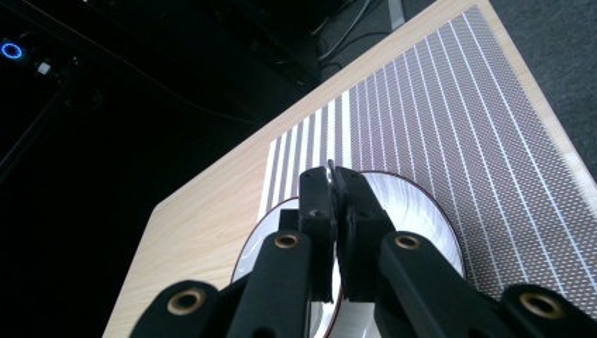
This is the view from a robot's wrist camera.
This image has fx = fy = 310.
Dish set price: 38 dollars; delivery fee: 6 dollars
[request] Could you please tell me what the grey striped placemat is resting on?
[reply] The placemat is on a light wooden table.
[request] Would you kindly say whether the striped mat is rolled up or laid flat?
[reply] Laid flat
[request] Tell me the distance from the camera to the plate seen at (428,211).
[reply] 0.200 m.
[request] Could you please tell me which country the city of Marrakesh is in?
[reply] Marrakesh is in Morocco.
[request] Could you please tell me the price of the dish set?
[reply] 38 dollars
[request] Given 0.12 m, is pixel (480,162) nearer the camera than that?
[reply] No.
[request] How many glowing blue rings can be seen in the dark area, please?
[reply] One
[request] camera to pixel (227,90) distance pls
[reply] Roughly 1.602 m.
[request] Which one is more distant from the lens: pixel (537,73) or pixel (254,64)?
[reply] It's pixel (254,64).
